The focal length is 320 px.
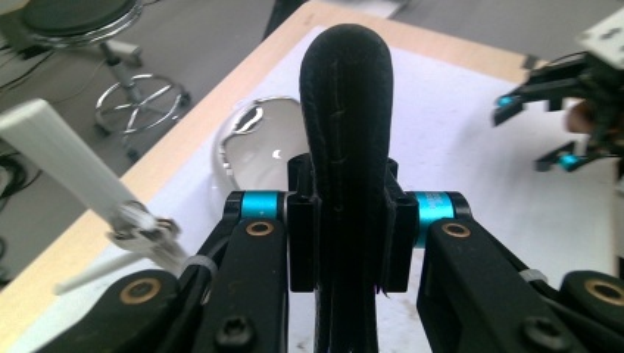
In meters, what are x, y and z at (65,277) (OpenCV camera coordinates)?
(-0.281, 0.115, 0.360)

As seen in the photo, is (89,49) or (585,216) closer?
(585,216)

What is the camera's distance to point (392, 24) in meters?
0.63

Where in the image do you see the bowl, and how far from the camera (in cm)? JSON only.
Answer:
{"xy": [253, 144], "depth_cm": 35.6}

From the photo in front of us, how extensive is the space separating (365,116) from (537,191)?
42.3cm

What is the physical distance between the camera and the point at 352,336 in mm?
89

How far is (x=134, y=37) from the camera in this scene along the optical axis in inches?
65.20

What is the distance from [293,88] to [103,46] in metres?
0.87

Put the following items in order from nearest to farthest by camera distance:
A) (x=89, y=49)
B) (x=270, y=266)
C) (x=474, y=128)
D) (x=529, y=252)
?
(x=270, y=266) → (x=529, y=252) → (x=474, y=128) → (x=89, y=49)

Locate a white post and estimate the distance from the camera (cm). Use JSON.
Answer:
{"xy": [66, 158], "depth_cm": 14.4}

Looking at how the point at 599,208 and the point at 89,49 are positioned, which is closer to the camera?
the point at 599,208

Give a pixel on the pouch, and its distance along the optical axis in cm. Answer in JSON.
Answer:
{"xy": [346, 125], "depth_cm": 7.7}

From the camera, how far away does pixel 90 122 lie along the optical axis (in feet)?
4.41

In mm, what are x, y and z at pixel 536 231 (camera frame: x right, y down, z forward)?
(260, 64, 368)

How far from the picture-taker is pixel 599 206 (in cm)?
38.5

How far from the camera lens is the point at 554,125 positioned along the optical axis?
1.510 feet

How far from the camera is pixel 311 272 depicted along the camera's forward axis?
0.286ft

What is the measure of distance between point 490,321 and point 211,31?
6.224ft

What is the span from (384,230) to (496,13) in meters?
2.12

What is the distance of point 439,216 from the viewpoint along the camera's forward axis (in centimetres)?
8.3
